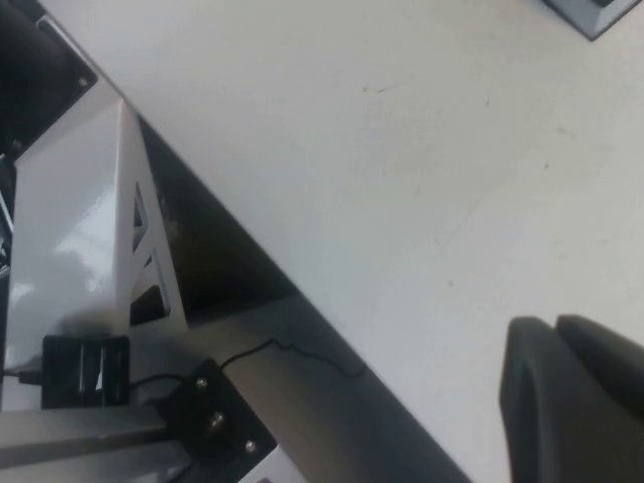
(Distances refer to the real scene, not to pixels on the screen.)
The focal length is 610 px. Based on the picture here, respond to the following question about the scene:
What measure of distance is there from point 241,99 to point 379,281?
0.170 m

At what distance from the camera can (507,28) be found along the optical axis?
0.398m

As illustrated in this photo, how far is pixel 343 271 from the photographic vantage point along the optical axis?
0.395 m

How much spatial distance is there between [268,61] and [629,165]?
249 mm

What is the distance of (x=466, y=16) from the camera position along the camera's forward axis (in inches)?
16.03

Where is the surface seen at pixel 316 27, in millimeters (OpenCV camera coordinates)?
(-4, -152, 442)

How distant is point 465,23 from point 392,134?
0.086 m

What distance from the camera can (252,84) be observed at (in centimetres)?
44.6

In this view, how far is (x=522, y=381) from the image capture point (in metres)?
0.105

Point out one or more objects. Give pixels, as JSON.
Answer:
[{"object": "cable", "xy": [293, 349]}, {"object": "black box", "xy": [85, 370]}]

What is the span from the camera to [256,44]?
0.453 meters

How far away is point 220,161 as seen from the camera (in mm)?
441

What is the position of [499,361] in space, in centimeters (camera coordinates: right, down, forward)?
(10.3, 6.9, 35.5)

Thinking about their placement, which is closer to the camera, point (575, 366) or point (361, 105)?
point (575, 366)

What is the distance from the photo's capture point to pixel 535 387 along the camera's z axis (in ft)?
0.297

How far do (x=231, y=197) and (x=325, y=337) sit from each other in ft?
0.396

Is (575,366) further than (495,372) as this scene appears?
No
